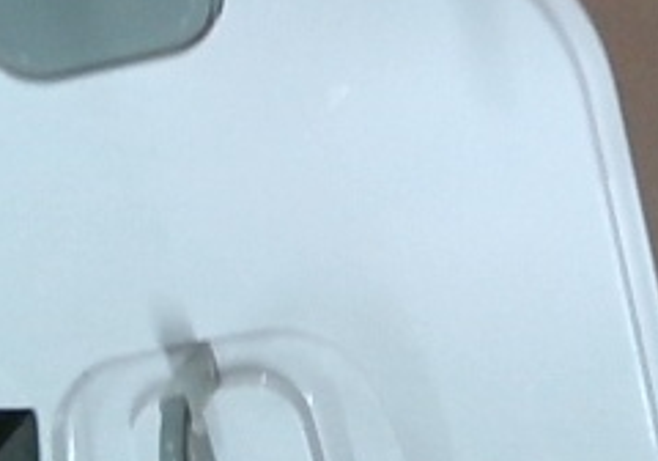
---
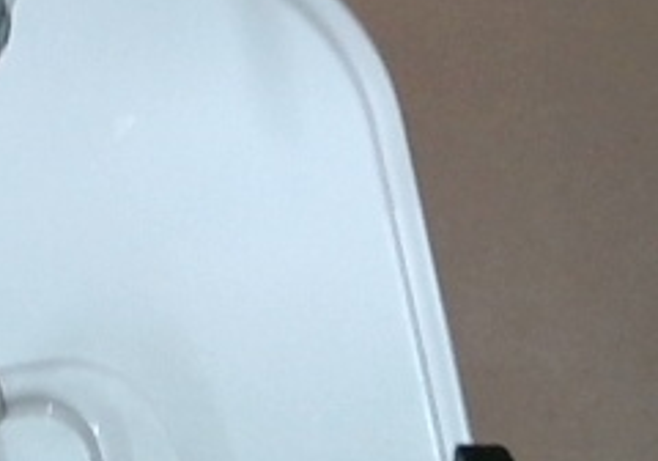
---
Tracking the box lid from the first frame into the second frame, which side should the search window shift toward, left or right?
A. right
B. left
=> B
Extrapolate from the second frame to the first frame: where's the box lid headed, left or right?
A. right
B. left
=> A
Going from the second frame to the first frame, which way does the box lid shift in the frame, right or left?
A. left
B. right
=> B
